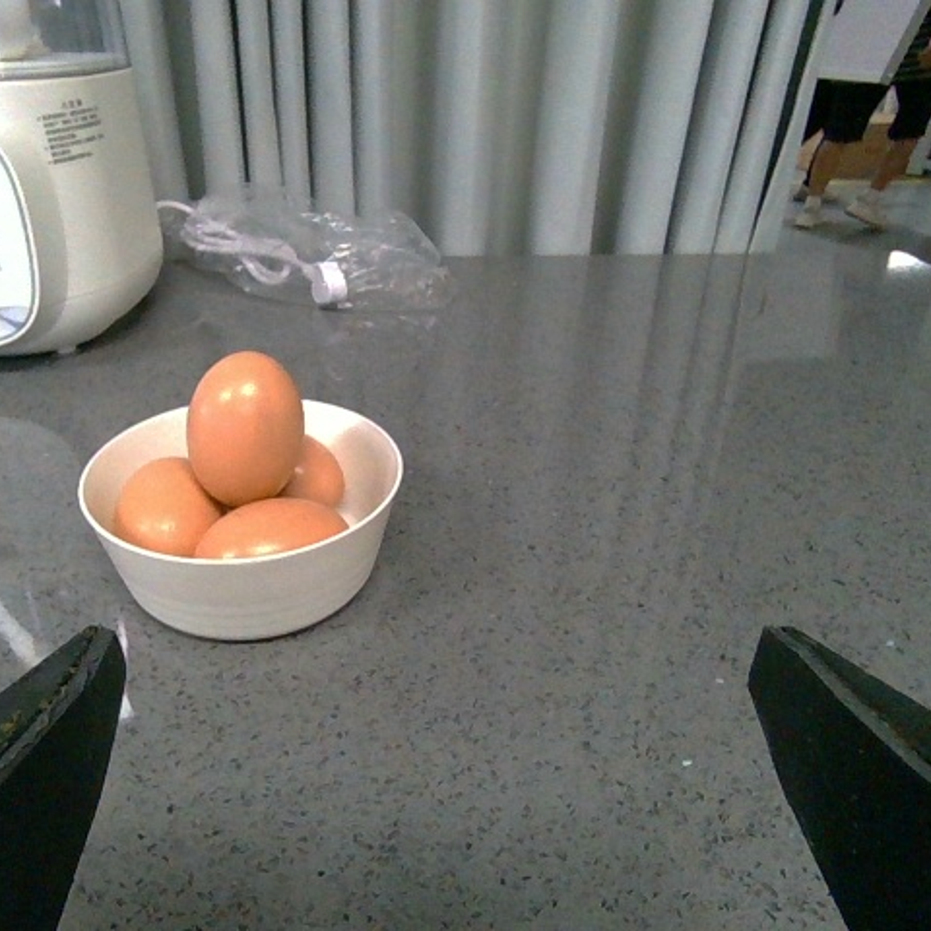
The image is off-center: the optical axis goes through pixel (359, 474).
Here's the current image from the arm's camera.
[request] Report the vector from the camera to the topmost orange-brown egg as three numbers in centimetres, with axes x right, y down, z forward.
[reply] (-3.9, -2.0, 26.3)
